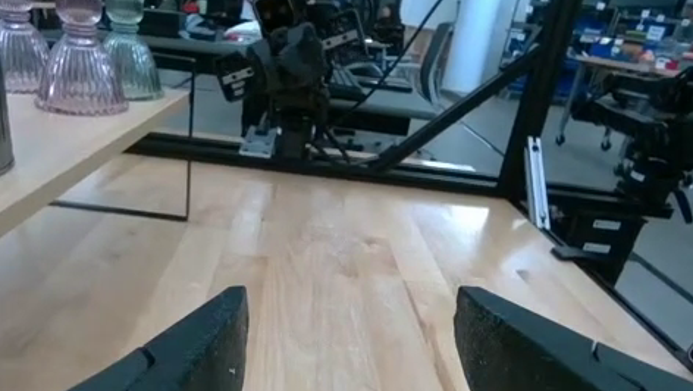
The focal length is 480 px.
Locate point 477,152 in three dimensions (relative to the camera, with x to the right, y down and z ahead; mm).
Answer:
(241, -79, 912)

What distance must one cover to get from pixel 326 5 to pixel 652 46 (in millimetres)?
4519

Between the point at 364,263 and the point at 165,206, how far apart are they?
0.834ft

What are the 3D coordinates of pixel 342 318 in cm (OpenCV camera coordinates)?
(-0.4, 10.7, 41.1)

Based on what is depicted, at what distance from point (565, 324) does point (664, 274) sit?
96.76 inches

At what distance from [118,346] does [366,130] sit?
0.828 m

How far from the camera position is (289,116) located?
0.749 metres

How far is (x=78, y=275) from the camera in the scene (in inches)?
15.77

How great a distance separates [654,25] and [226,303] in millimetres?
5040

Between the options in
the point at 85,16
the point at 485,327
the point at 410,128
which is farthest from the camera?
the point at 410,128

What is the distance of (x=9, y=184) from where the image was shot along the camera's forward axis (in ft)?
0.704

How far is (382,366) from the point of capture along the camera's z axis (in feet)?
1.178

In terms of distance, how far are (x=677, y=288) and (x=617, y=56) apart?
2662mm

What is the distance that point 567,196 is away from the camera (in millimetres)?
820

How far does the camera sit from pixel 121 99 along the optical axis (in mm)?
372

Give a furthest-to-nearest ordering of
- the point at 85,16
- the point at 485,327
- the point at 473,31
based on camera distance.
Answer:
the point at 473,31
the point at 85,16
the point at 485,327

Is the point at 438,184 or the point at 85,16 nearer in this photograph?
the point at 85,16

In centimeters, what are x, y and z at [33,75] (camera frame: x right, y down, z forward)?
(-26.6, -10.2, 38.4)

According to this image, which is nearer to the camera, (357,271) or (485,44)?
(357,271)

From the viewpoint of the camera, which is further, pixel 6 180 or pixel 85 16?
pixel 85 16

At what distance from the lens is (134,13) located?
1.368ft

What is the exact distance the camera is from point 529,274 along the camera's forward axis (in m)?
0.551

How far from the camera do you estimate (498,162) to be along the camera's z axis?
0.909 metres
